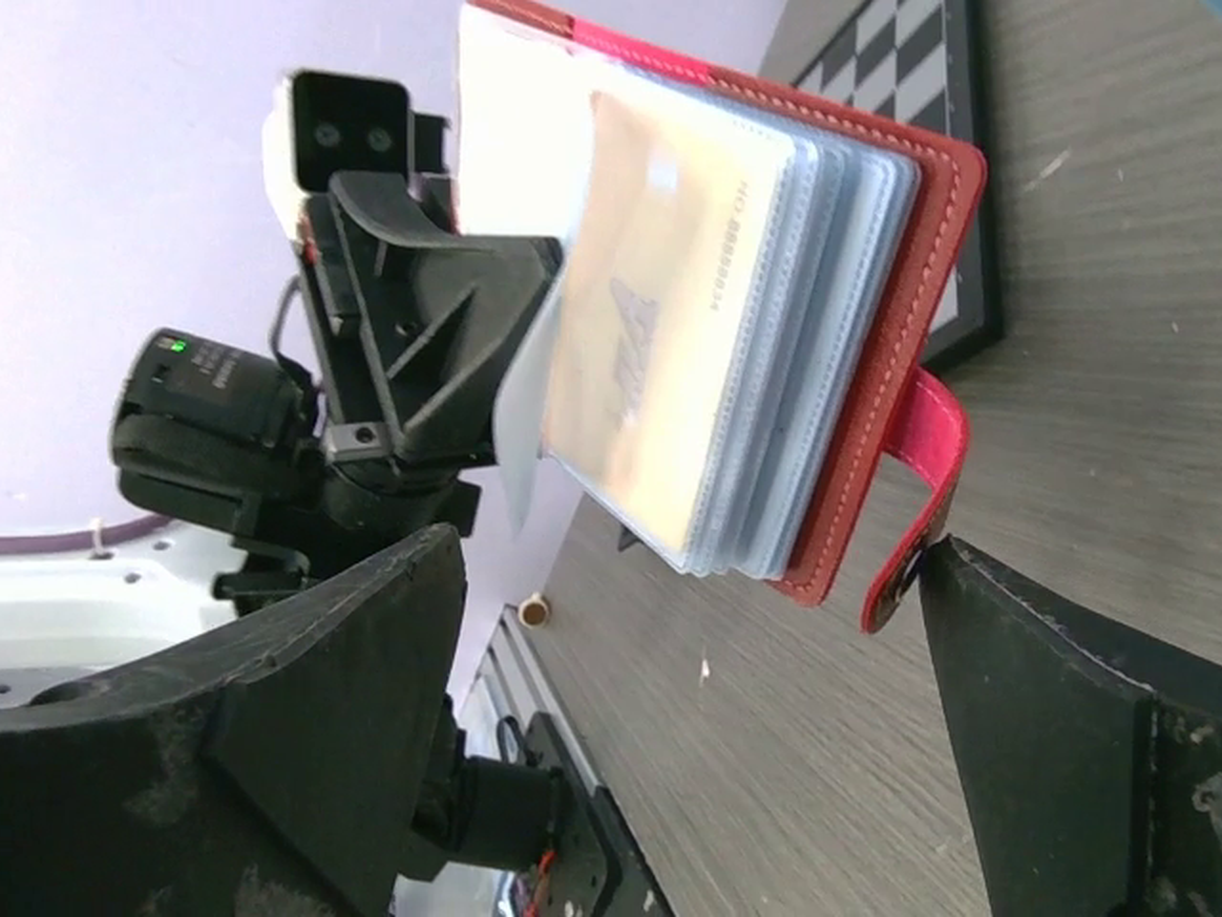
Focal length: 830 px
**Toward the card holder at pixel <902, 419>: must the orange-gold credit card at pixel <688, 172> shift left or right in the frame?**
Right

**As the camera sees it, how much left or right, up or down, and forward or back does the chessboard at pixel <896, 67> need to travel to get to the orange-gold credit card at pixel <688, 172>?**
0.109 m left / 0.163 m down / 0.298 m back

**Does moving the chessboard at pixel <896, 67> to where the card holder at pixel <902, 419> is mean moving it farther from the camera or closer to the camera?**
Closer

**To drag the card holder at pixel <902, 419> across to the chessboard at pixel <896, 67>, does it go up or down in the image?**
Up

